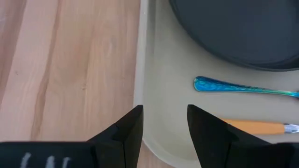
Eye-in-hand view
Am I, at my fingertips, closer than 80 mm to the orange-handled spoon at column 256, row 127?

No

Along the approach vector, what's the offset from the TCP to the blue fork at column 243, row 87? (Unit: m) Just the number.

0.084

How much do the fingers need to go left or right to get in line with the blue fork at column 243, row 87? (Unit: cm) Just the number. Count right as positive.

10.9

